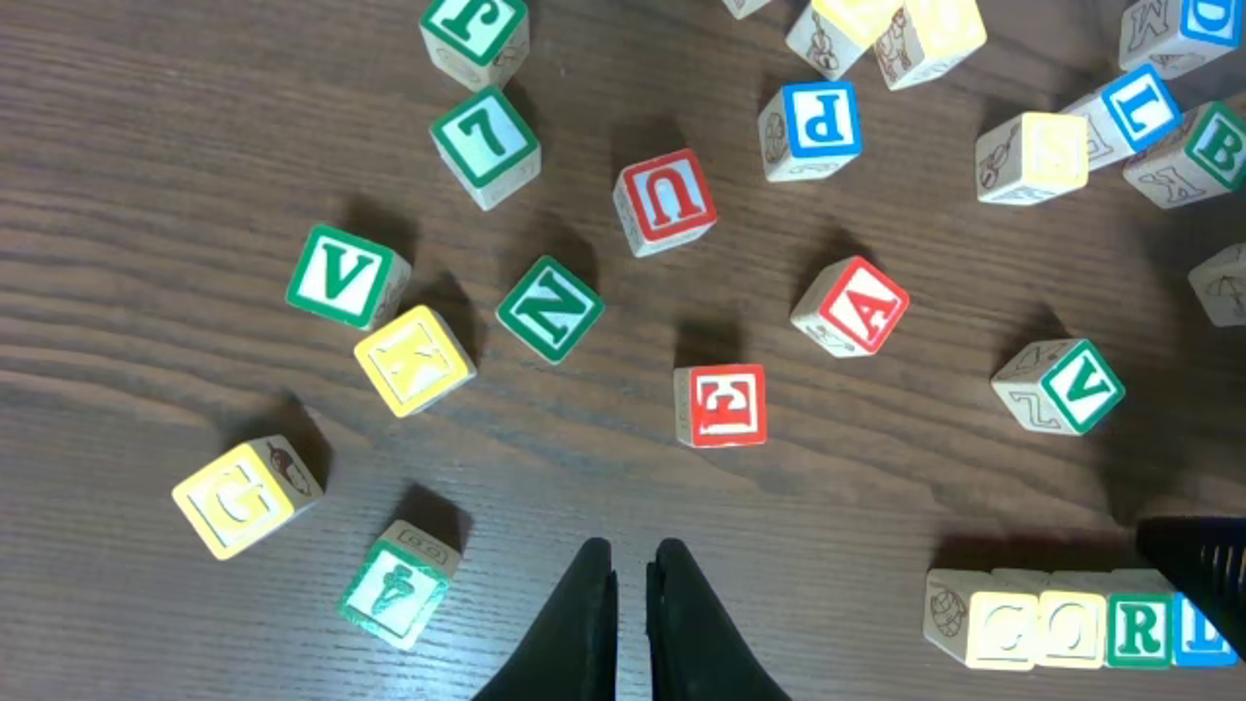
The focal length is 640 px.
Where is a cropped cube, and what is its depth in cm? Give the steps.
Pixel: (400, 587)
Edges: (364, 563), (437, 605)
Size in pixels = sqrt((437 - 364)^2 + (605 - 563)^2) = 84 px
Physical size: about 2.9 cm
Distance from the camera = focal length * physical size / size in pixels = 640 * 2.9 / 84 = 22.1 cm
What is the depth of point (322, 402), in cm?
24.8
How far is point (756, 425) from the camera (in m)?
0.24
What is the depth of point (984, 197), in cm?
28.6
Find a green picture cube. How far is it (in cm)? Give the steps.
Pixel: (551, 308)
Edges: (518, 283), (582, 336)
Size in pixels = sqrt((582 - 518)^2 + (336 - 283)^2) = 83 px
Physical size: about 3.0 cm
Distance from the camera = focal length * physical size / size in pixels = 640 * 3.0 / 83 = 23.1 cm
